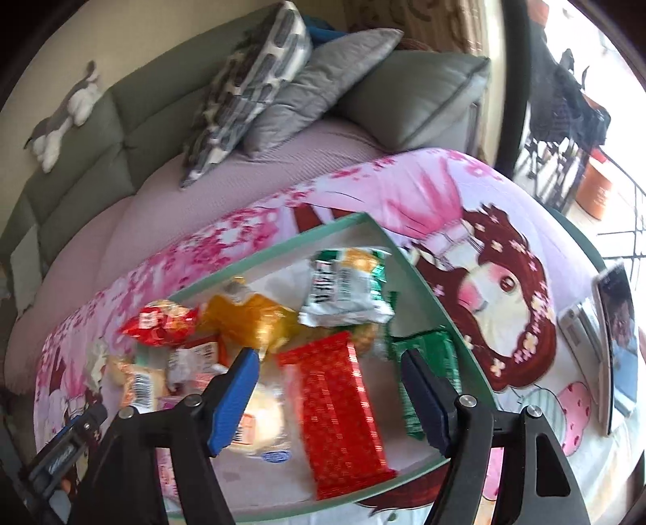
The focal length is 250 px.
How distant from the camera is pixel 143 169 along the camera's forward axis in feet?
2.207

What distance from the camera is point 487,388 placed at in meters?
0.133

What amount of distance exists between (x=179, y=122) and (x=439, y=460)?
104.2 centimetres

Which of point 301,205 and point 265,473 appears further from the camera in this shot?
point 301,205

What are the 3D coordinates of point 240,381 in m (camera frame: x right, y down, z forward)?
(-0.034, 0.038, 0.089)

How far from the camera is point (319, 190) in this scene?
1.090ft

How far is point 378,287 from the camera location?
0.177 m

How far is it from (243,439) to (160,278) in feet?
0.928

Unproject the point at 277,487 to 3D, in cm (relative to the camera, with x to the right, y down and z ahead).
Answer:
(-4.0, 15.9, 14.5)

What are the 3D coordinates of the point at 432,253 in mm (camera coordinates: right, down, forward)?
(109, -33, 240)

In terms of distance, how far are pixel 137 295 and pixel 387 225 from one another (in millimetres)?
371

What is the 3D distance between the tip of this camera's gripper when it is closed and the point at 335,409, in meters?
0.058

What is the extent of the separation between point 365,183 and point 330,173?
70 millimetres

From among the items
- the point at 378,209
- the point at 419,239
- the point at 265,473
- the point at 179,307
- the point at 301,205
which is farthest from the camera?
the point at 301,205

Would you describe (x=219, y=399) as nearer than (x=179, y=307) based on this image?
Yes

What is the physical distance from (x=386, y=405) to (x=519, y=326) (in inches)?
5.50

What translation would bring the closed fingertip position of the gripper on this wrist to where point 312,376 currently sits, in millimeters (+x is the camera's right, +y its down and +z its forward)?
(-12, 29, 42)

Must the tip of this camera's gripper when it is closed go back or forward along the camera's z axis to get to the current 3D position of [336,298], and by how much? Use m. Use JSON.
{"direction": "forward", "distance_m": 0.045}

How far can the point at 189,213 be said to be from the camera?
0.388 m

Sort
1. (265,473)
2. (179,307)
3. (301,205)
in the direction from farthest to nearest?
(301,205) > (179,307) > (265,473)

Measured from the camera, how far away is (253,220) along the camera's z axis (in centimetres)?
32.4

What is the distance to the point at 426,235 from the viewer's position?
9.99 inches

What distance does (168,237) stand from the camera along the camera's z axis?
374 millimetres

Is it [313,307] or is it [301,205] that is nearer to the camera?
[313,307]

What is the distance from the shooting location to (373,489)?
120mm

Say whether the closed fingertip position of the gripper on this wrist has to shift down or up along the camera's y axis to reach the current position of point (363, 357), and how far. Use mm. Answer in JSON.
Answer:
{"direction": "down", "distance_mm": 22}

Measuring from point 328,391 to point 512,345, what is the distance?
0.528 ft
